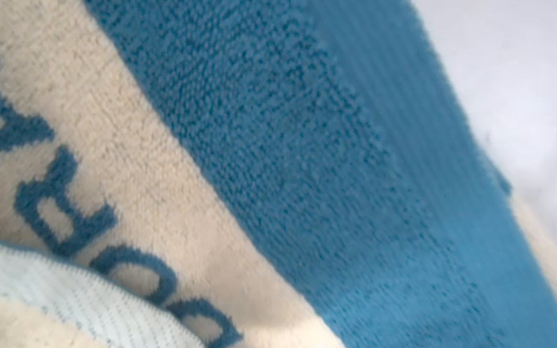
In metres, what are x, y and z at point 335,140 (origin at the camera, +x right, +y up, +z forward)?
(0.012, 0.007, 0.088)

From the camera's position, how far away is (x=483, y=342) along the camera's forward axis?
0.111m

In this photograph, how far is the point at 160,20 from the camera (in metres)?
0.075

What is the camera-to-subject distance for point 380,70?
0.087 metres

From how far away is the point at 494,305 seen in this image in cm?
10.8

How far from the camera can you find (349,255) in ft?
0.319

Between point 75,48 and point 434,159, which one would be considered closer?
point 75,48

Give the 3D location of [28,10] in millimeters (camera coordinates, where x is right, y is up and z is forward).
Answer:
(-56, 34, 69)

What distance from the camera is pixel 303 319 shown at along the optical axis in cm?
10.3

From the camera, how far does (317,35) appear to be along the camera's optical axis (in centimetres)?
8.1

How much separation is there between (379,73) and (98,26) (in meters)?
0.065

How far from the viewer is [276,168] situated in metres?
0.089

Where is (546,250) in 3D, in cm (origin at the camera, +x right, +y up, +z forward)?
(7.2, -2.0, 11.2)

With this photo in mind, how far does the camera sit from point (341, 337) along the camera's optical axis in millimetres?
106

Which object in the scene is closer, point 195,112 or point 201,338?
point 195,112

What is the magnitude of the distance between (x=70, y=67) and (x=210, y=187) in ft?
0.141

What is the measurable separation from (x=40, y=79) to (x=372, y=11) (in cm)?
7.8

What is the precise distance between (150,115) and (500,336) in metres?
0.114

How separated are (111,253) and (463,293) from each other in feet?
0.319
